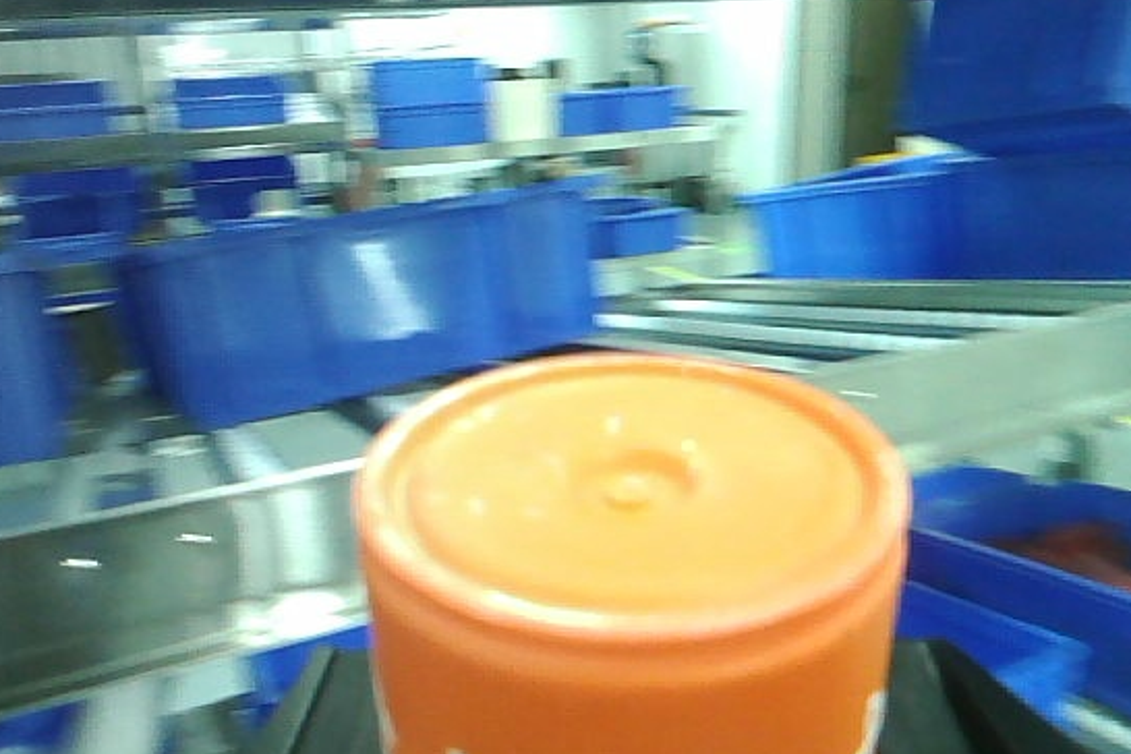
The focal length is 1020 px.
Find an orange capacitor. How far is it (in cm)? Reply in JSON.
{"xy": [639, 655], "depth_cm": 7.0}
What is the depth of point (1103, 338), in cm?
83.8
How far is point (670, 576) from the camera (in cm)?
7.5
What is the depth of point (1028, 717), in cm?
10.0
